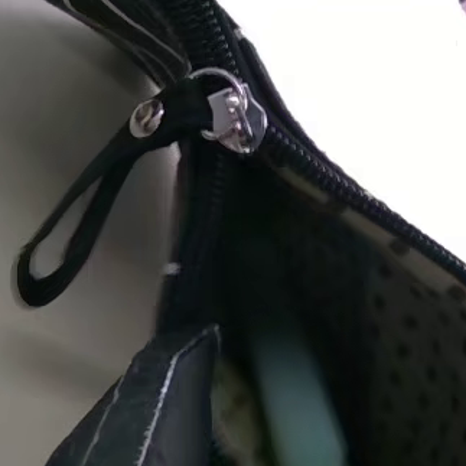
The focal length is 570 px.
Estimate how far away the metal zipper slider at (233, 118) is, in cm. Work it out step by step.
Actual size ≈ 1.6 cm
Edges: (222, 70), (241, 153)
Size in pixels = √((241 - 222)² + (153 - 70)²) = 85 px
Distance from the camera = focal length · actual size / size in pixels = 570 · 1.6 / 85 = 10.7 cm
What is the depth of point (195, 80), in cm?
10.8
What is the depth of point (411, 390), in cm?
14.0
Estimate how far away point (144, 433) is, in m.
0.064
